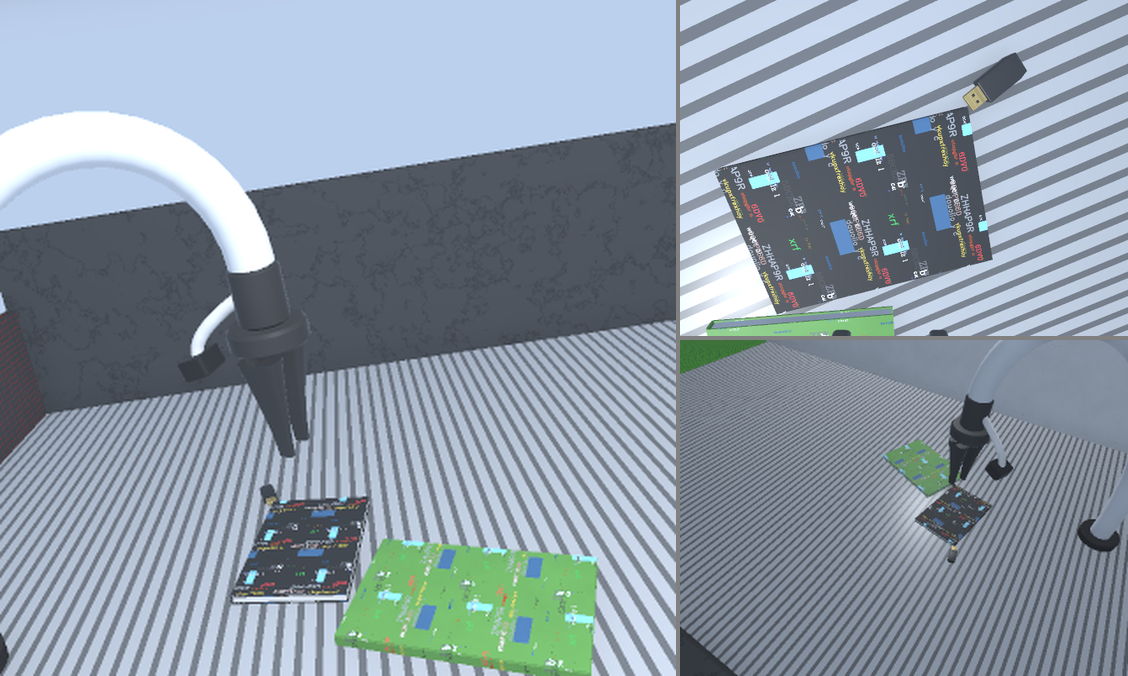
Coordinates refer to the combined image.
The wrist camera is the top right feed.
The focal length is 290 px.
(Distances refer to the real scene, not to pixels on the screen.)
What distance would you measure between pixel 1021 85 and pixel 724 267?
262 mm

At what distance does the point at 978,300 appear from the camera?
0.247m

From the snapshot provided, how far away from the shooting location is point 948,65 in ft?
0.654

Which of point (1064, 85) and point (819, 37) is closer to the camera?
point (819, 37)

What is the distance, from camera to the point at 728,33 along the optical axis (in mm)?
182

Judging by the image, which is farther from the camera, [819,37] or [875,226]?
[875,226]

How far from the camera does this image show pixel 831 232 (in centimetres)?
20.9

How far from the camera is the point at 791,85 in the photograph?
7.57 inches

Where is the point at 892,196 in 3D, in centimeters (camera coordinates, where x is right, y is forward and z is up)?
(-0.9, 20.7, -2.1)

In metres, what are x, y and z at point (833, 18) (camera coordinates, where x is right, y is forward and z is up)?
(-0.045, 0.186, 0.095)

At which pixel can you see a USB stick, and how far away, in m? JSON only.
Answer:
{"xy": [995, 80], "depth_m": 0.195}

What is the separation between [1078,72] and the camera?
0.209m

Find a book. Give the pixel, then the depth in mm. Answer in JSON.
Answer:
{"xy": [862, 210], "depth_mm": 207}

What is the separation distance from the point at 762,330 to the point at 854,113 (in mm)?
187

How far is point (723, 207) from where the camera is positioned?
206mm

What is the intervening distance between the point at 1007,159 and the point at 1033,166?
0.073ft

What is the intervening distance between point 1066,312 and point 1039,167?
14.3 centimetres

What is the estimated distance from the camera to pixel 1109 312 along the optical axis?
264 millimetres
